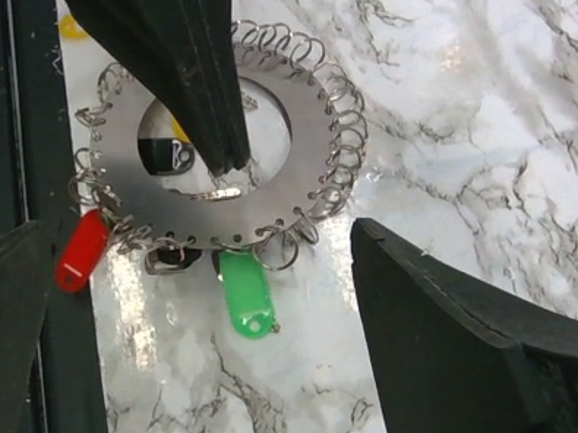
[request] Were this image turned on its side counterclockwise, would the red key located at (82, 253) be shown above or below the green key located at (242, 272)?
[reply] Below
[request] If I exchange the positions of the red key located at (82, 253) and the green key located at (242, 272), which way does the red key located at (82, 253) travel in this photo, left or right?
[reply] Right
